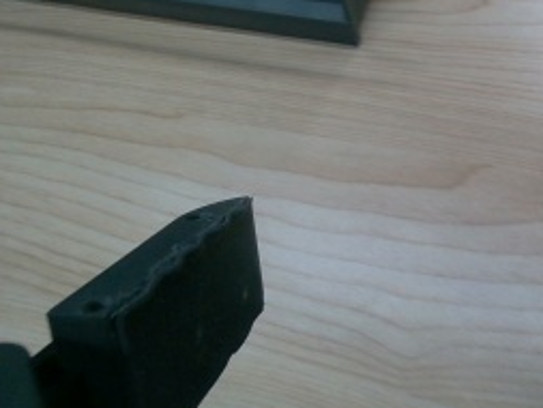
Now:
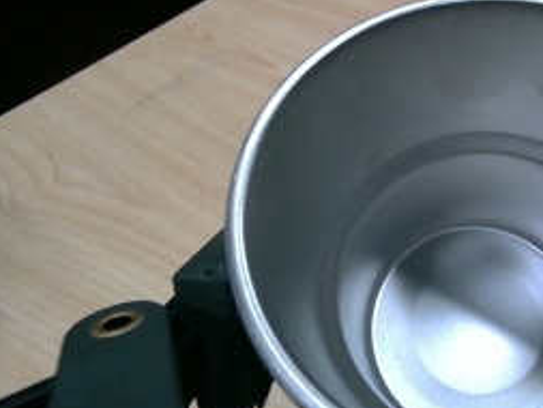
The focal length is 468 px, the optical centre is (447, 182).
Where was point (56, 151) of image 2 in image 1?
out of view
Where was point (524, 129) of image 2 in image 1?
out of view
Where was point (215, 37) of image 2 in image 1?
out of view
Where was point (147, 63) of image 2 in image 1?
out of view
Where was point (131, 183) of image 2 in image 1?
out of view
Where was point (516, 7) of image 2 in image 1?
out of view
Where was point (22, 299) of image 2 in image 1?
out of view
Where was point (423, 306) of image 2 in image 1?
out of view
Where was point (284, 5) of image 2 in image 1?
out of view
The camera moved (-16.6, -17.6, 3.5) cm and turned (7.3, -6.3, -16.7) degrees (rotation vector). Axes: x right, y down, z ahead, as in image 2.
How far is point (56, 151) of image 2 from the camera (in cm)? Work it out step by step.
Match in image 1: out of view, so can't triangulate
Depth ≈ 31.2 cm
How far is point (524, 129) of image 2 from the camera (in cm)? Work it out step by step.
Match in image 1: out of view, so can't triangulate
Depth ≈ 8.6 cm
